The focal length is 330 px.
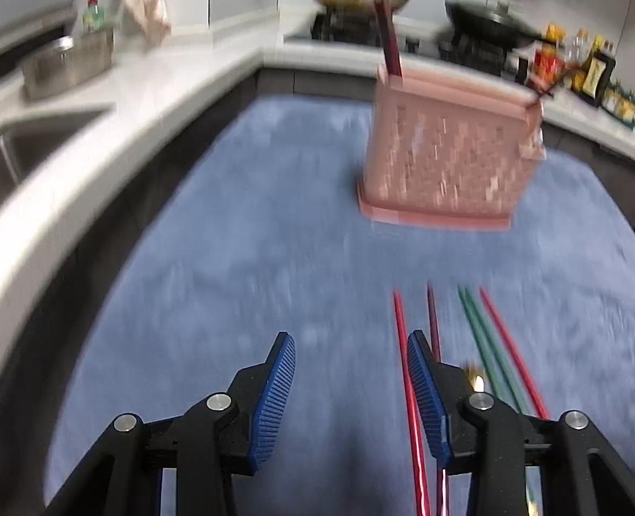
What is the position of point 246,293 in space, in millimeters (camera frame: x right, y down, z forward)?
(-60, 29, 272)

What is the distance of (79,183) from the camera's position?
262 millimetres

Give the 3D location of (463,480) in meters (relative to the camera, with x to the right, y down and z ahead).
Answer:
(0.095, 0.154, 0.171)

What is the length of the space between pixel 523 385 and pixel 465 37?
3.311 ft

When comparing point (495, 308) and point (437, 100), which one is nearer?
point (437, 100)

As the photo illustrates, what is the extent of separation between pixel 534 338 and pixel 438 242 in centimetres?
13.8

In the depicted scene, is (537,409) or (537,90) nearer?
(537,409)

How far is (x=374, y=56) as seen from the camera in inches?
25.26

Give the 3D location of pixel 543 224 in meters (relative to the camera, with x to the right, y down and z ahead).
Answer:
(0.294, -0.044, 0.355)

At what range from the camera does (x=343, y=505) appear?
165 millimetres

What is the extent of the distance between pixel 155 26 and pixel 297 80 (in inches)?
15.91

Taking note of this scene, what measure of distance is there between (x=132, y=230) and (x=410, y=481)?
410 mm

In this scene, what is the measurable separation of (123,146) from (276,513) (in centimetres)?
37.3

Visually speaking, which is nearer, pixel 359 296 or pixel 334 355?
pixel 334 355

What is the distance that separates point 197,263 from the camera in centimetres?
29.0

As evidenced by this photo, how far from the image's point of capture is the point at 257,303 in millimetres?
266

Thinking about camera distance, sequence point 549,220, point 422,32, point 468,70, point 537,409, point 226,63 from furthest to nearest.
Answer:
point 422,32 > point 468,70 > point 226,63 > point 549,220 > point 537,409

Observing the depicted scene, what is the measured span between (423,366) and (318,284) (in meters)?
0.189

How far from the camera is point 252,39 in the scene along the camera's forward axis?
2.351ft

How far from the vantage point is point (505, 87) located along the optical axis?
624 millimetres

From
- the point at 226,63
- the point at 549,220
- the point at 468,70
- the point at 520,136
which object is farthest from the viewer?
the point at 468,70

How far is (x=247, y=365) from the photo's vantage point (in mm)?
229

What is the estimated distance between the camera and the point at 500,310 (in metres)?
0.266
